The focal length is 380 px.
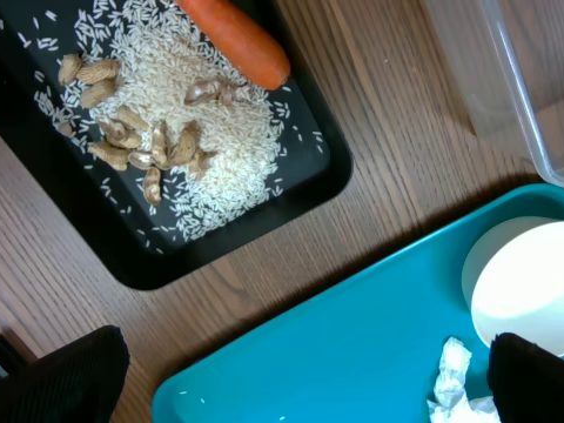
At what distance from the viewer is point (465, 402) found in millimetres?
341

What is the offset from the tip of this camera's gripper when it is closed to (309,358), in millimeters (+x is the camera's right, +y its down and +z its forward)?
(19, 100, 250)

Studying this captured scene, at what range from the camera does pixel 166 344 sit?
1.127 ft

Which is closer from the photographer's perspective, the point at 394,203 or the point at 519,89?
the point at 519,89

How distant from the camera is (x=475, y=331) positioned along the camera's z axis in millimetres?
336

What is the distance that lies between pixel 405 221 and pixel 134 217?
0.214 m

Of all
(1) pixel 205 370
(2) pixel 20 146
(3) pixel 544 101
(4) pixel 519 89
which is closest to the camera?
(4) pixel 519 89

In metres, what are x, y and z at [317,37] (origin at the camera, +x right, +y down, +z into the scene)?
(0.025, -0.120, 0.261)

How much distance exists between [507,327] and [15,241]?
1.345ft

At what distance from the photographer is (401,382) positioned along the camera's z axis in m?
0.354

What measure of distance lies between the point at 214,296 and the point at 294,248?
3.17 inches

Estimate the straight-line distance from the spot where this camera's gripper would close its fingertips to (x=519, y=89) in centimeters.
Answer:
16.7

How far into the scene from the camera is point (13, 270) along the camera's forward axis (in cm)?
32.0

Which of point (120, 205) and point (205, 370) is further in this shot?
point (205, 370)

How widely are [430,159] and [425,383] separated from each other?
0.713 ft

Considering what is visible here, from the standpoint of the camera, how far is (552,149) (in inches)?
11.25

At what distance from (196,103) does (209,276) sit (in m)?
0.139

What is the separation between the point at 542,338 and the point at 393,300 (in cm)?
12.6

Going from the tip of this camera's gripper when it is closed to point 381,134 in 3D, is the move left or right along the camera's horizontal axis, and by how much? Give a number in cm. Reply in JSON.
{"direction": "right", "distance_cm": 6.9}

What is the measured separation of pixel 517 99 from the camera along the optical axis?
0.593 feet

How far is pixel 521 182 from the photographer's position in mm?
294

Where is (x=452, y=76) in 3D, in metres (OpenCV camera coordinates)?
(0.124, -0.098, 0.269)

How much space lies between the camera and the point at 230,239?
0.298 metres

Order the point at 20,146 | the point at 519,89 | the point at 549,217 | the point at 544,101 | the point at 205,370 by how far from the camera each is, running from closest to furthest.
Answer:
the point at 519,89 < the point at 20,146 < the point at 544,101 < the point at 549,217 < the point at 205,370

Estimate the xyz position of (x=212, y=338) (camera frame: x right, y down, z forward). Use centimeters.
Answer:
(-6.1, 11.3, 34.2)

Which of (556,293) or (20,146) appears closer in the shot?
(20,146)

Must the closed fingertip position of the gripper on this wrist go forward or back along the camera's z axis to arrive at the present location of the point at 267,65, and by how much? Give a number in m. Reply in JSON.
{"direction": "forward", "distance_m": 0.148}
